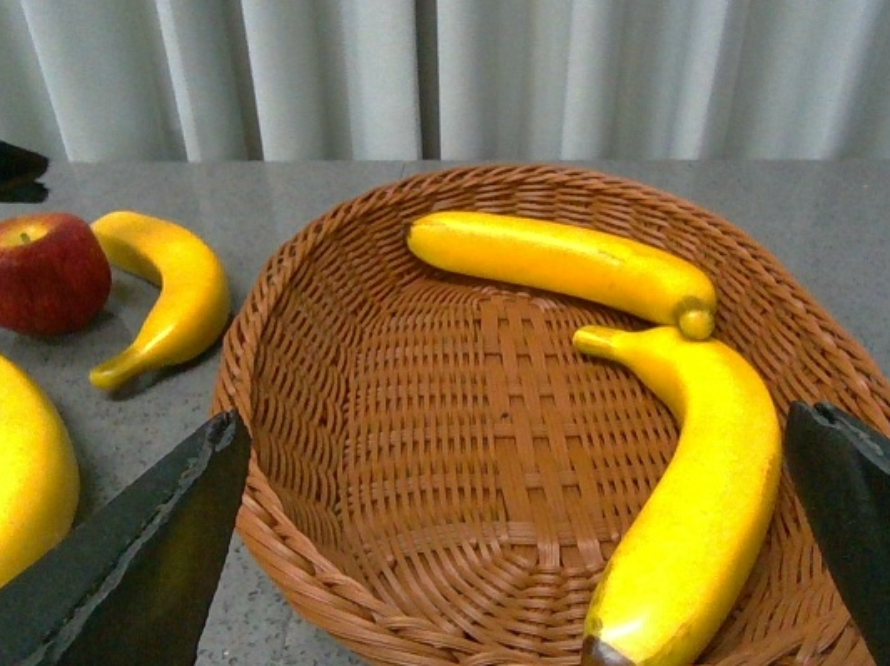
If you kept only the pixel columns with index above width / 2, would the apple still be visible?
=> no
In an upside-down mirrored copy of this picture, flipped only top to bottom, which half holds the apple: left or right?
=> left
If a right-to-left scan line sweeps across the photo, does it pass the gripper after or before the small banana at pixel (x=618, y=272)?
=> after
Suppose the photo is turned upside down. Does the larger banana at pixel (x=678, y=570) end up nearer the bottom than the apple?
=> no
